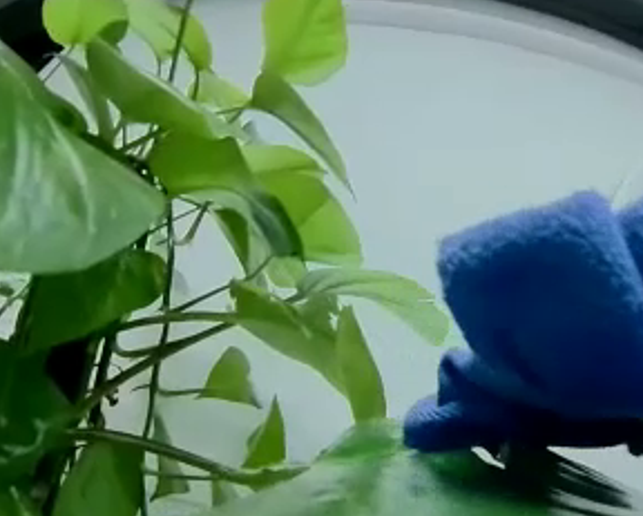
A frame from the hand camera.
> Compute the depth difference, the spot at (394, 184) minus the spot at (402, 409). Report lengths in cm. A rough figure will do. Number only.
26
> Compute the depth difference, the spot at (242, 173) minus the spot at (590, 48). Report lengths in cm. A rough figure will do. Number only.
-82
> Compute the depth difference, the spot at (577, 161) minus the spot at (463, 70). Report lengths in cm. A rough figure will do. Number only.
-27
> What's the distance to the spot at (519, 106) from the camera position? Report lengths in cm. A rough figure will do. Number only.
91
